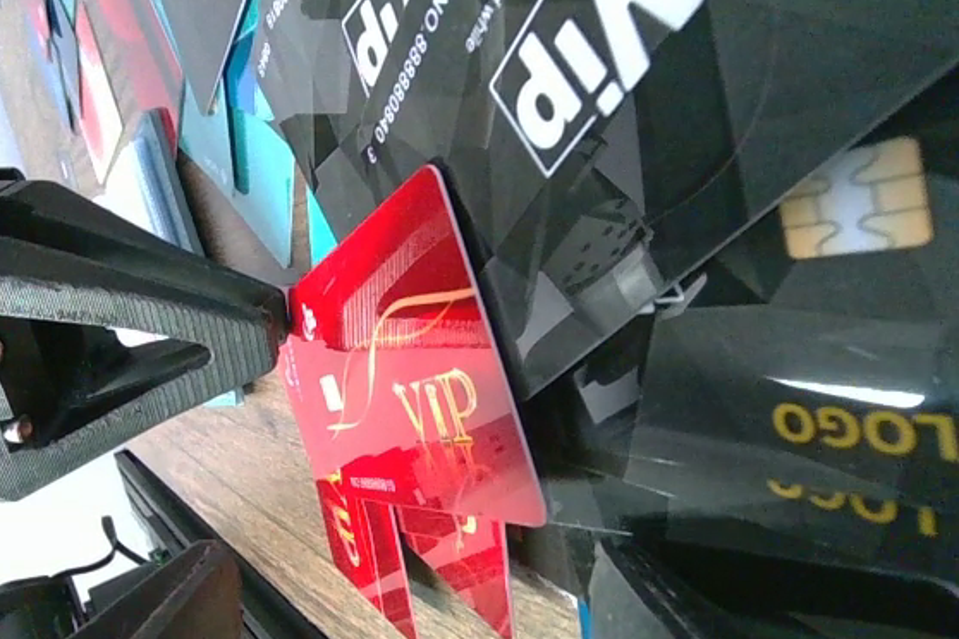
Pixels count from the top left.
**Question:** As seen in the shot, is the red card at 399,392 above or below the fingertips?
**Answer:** above

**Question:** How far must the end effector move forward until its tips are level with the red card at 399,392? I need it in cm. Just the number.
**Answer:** 4.0

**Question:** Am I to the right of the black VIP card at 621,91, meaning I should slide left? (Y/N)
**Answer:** N

